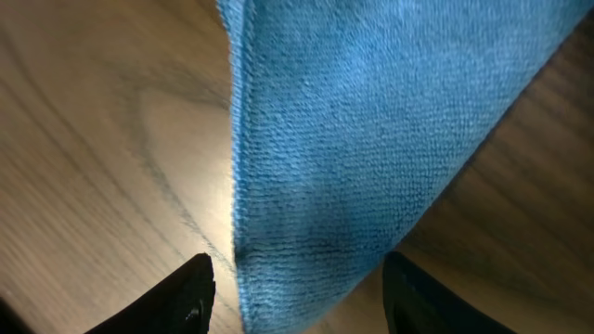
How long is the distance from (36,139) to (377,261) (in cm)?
17.6

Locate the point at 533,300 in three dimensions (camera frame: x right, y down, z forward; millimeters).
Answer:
(78, 44, 97)

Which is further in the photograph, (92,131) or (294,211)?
(92,131)

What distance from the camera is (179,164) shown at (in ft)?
0.43

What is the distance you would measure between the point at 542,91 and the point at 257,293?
10.5 cm

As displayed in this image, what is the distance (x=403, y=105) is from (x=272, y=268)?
0.06 meters

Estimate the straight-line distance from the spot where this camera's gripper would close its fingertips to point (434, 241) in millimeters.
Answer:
50

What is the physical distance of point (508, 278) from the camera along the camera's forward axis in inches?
3.86

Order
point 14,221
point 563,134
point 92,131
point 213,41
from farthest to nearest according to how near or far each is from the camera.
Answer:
1. point 14,221
2. point 92,131
3. point 213,41
4. point 563,134

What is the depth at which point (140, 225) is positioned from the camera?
14.2 cm

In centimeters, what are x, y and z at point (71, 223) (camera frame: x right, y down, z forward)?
(-11.6, 3.0, 15.6)

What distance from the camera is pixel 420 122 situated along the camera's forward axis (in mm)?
86

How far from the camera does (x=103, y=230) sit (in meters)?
0.15

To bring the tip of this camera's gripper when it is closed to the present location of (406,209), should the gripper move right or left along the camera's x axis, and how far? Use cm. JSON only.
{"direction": "right", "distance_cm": 3.4}

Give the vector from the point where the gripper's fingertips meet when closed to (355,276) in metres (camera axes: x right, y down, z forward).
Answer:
(0.020, 0.001, 0.004)

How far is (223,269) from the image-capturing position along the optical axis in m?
0.13

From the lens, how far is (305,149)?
9.2 cm

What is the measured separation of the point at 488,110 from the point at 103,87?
15.2 centimetres

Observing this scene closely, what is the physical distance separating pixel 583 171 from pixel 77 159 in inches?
7.96

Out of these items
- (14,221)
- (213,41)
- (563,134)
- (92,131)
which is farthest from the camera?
(14,221)

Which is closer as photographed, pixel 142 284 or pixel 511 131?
pixel 511 131

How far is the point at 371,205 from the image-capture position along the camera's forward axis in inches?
3.62

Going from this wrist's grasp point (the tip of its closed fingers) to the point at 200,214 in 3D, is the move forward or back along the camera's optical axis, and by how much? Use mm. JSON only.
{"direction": "forward", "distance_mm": 36}

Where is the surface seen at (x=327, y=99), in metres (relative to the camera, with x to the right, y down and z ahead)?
(0.010, -0.020, 0.092)

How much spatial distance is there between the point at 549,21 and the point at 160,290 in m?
0.12

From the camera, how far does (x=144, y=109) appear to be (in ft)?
0.43
